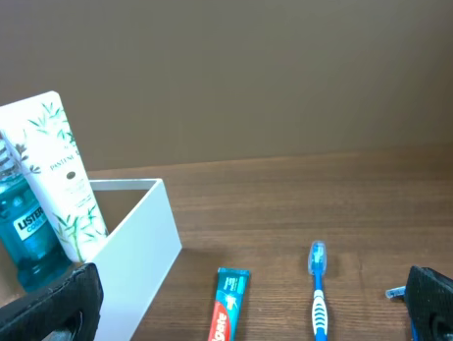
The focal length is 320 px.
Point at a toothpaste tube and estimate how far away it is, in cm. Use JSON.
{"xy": [232, 277], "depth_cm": 33.6}
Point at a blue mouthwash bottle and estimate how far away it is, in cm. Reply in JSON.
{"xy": [6, 202], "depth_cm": 31.4}
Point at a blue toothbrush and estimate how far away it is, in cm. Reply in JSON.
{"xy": [318, 248], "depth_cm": 34.4}
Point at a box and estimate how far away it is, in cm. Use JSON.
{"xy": [137, 255], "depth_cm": 30.9}
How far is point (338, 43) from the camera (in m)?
0.526
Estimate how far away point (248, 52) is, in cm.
54.3
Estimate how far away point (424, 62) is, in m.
0.530
